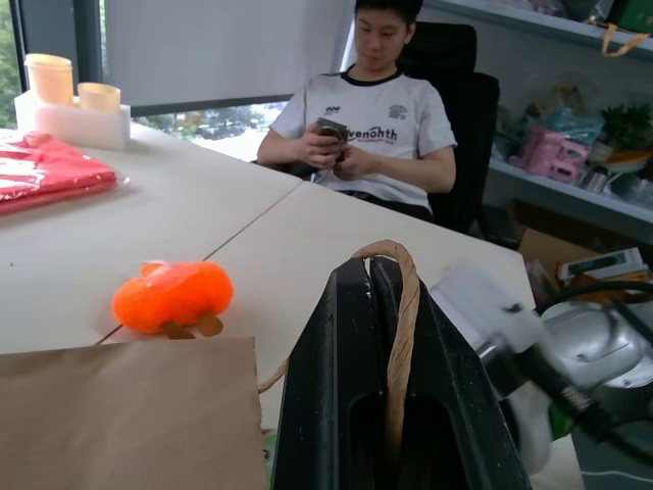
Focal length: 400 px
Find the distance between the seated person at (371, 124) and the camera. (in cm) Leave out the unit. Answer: 110
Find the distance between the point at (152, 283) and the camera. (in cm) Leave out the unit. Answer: 32
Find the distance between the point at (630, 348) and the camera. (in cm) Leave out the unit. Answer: 22
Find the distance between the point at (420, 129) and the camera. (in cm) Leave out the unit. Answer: 111
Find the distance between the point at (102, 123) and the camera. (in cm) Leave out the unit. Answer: 61
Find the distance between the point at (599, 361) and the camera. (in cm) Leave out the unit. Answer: 21
